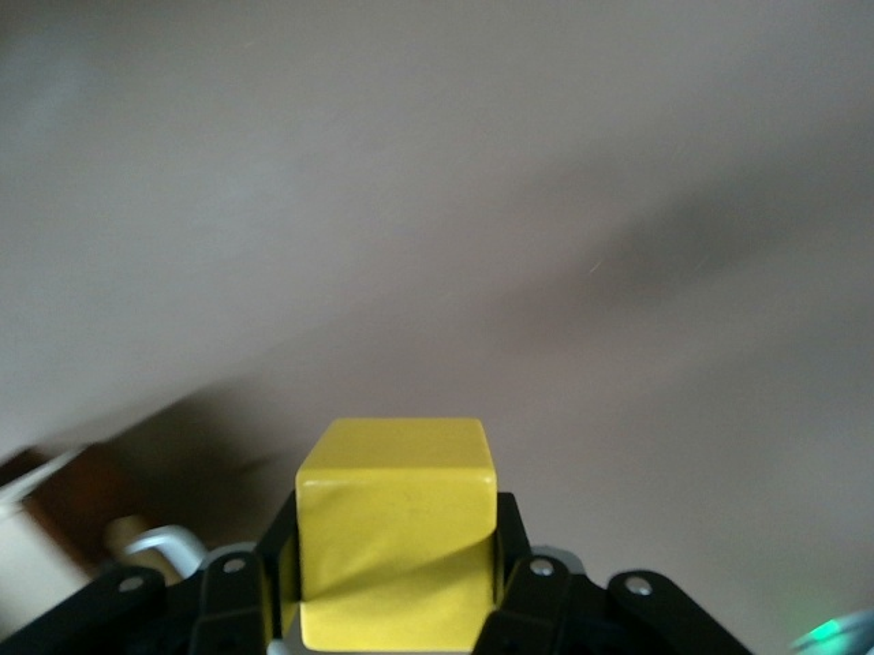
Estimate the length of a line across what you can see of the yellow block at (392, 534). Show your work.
Real size ≈ 4.9 cm
Endpoints: (301, 534), (492, 534)
Apparent size = 492 - 301 = 191 px
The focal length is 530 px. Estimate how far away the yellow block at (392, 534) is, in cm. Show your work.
Distance = focal length · real size / apparent size = 530 · 4.9 / 191 = 13.6 cm
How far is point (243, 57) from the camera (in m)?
0.417
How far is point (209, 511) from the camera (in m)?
0.551
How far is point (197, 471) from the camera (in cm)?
53.7
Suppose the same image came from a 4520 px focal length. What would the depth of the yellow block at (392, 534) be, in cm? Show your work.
Distance = focal length · real size / apparent size = 4520 · 4.9 / 191 = 116.0 cm
